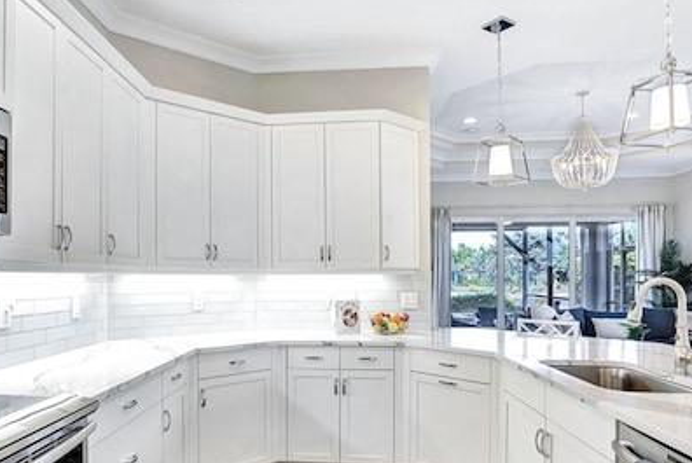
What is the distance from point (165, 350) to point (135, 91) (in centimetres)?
141

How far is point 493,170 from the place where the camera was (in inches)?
151

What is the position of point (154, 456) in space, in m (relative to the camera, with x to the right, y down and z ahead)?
(-0.89, 1.05, 2.27)

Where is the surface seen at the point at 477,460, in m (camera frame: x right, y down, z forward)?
(0.72, 1.28, 2.92)

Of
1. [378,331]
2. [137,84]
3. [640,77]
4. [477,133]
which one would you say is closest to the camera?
[137,84]

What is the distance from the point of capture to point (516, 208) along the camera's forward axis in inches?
327

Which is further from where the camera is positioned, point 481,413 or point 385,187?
point 385,187

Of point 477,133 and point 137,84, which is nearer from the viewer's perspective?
point 137,84

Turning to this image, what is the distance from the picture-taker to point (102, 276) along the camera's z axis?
2831 millimetres

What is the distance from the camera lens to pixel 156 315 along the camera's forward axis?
323 cm

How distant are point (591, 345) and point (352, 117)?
2039 millimetres

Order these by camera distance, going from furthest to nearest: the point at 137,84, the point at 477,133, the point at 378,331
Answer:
the point at 477,133
the point at 378,331
the point at 137,84

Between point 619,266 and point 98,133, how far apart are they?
26.6 ft

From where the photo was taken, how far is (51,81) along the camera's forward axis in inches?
77.6

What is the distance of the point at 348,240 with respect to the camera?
3650mm

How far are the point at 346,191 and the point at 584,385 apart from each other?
6.83 feet

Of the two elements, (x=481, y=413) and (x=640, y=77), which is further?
(x=640, y=77)

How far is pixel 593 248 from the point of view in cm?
848

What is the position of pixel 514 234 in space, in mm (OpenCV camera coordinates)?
(2505, 93, 8370)

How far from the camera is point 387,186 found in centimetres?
373

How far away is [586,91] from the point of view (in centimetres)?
567

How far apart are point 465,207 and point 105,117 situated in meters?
6.59

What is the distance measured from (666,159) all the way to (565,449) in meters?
6.87
